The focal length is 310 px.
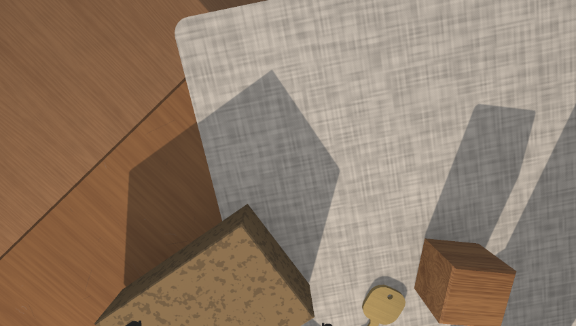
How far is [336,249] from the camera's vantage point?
0.216 m

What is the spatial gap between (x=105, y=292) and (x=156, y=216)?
6.8cm

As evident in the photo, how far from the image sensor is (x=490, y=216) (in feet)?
0.703

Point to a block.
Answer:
[463, 283]

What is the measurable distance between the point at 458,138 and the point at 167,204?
195mm

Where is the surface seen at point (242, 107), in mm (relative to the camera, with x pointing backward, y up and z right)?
(-195, 34, -29)

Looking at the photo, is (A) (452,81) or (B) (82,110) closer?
(A) (452,81)

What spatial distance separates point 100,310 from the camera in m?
0.222

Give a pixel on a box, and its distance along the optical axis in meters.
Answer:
(219, 282), 0.180 meters

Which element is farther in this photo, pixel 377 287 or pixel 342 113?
pixel 377 287

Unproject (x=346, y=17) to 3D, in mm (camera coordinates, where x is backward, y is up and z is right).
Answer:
(-186, 86, 34)

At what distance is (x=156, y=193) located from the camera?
0.674 feet

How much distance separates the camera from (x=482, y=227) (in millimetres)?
216

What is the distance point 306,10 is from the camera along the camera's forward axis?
185 mm

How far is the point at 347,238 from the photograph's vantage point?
0.215m

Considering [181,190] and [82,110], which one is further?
[82,110]

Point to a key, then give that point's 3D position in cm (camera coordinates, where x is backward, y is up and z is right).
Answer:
[383, 305], at (-22.2, -10.1, 6.8)

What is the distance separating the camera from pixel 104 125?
34.65 inches

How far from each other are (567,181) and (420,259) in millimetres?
110

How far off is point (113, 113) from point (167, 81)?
179 mm
